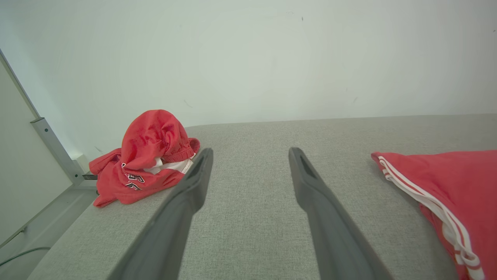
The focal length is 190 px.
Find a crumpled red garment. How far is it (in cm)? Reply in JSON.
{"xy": [149, 156], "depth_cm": 27.4}
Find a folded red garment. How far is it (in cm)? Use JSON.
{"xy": [446, 183], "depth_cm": 22.7}
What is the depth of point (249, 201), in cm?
27.6
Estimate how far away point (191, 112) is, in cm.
71.0
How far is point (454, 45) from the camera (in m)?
0.525
